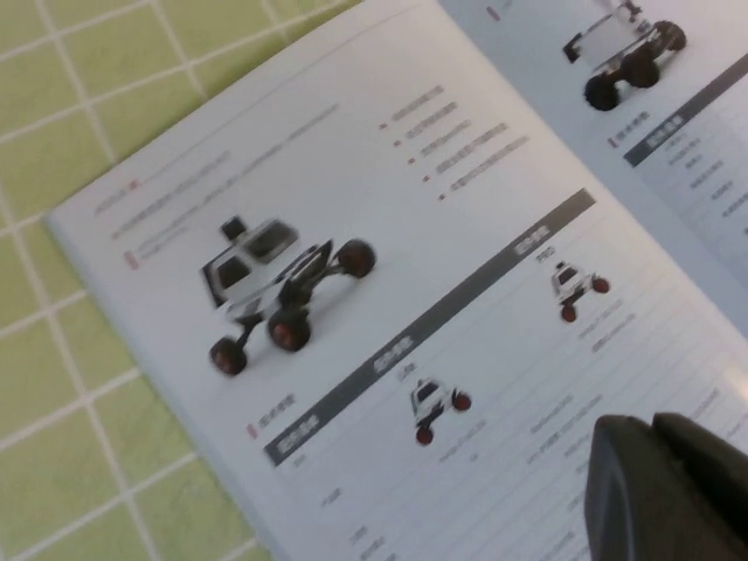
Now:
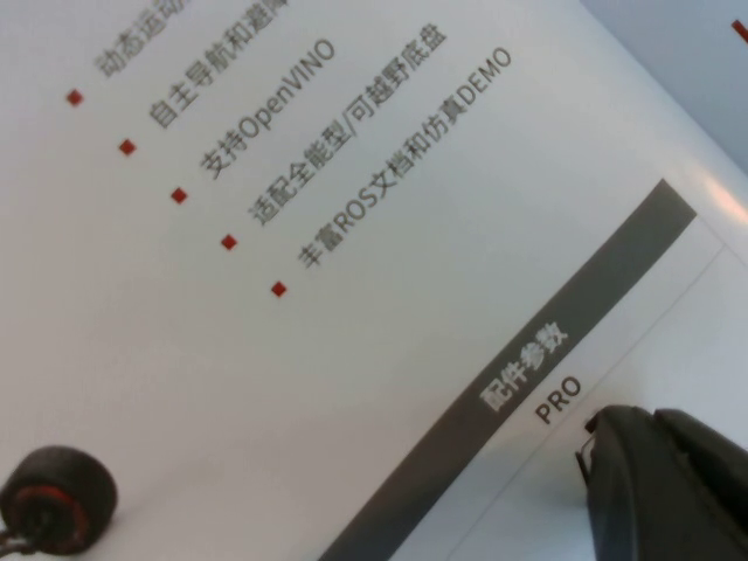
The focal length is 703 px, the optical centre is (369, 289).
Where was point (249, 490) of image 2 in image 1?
[414, 307]
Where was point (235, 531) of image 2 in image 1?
[407, 320]
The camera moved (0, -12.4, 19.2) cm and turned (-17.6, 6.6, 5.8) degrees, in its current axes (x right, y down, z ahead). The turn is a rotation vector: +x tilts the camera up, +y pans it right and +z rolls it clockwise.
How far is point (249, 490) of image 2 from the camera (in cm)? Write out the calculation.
Same point in image 1: (414, 307)
Lens distortion: small
Corrected for the turn = (414, 307) rotated by (17.6, -6.6, -5.8) degrees = (323, 85)
Disparity in y = 85 - 490 = -405 px
Pixels from centre = 85 - 289 = -204 px
Depth = (focal length * move down - pixels from centre * move ahead) / disparity = (703 * (-12.4) - (-204) * 19.2) / (-405) = (-8717.2 - (-3916.8)) / (-405) = -4800.4 / (-405) = 11.9 cm
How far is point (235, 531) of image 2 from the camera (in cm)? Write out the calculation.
Same point in image 1: (407, 320)
Lens distortion: small
Corrected for the turn = (407, 320) rotated by (17.6, -6.6, -5.8) degrees = (317, 100)
Disparity in y = 100 - 531 = -431 px
Pixels from centre = 100 - 289 = -189 px
Depth = (focal length * move down - pixels from centre * move ahead) / disparity = (703 * (-12.4) - (-189) * 19.2) / (-431) = (-8717.2 - (-3628.8)) / (-431) = -5088.4 / (-431) = 11.8 cm
